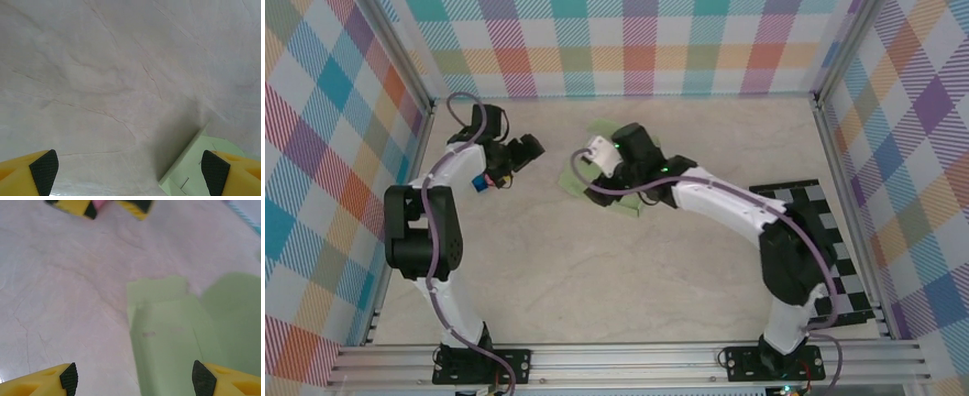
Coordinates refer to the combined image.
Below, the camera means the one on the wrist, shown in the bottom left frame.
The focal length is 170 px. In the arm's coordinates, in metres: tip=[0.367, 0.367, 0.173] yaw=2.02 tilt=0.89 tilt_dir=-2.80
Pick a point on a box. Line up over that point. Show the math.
Box: pixel (174, 346)
Going straight down, the gripper lands at: (119, 380)
Gap right in the picture ≈ 0.079 m
Gap up in the picture ≈ 0.047 m
Picture right, in the arm's axes = (cos(yaw), sin(yaw)) = (cos(2.02), sin(2.02)) = (-0.434, 0.901)
Picture up, in the arm's axes = (-sin(yaw), cos(yaw)) = (-0.901, -0.434)
Move = gap right * picture right + gap up * picture up = 0.079 * (-0.434, 0.901) + 0.047 * (-0.901, -0.434) = (-0.077, 0.051) m
Target = tip + move = (0.367, 0.367) + (-0.077, 0.051) = (0.290, 0.418) m
Distance to move = sqrt((-0.077)^2 + 0.051^2) = 0.092 m
Lined up before moving (within 0.02 m)? 0.092 >= 0.02, so no
